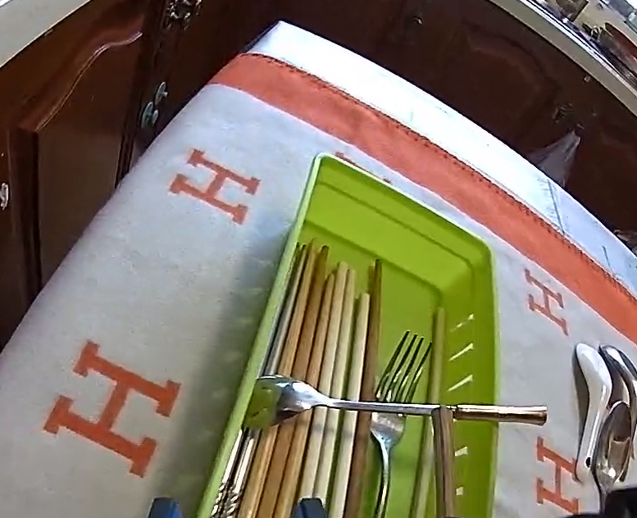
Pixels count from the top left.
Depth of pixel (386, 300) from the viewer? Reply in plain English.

Pixel (386, 300) sits about 288 mm away.

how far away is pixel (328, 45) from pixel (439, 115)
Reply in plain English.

approx 133 mm

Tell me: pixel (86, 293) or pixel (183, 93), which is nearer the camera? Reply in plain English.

I'd say pixel (86, 293).

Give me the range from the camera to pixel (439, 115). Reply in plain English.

Looks like 506 mm.

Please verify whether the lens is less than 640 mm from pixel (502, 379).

Yep

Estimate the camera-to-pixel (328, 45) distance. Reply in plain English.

The camera is 505 mm from pixel (328, 45).

